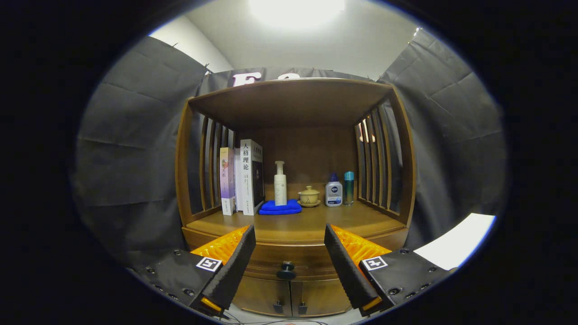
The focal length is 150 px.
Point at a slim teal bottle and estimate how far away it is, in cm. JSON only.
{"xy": [348, 193], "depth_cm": 51.0}
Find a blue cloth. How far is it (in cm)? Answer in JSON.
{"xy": [269, 209], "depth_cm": 44.2}
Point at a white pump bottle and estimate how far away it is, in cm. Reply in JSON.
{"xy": [280, 185], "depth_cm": 50.4}
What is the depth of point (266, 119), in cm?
52.1
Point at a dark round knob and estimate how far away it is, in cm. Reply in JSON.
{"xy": [286, 274], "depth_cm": 22.4}
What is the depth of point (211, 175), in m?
0.426
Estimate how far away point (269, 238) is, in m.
0.273
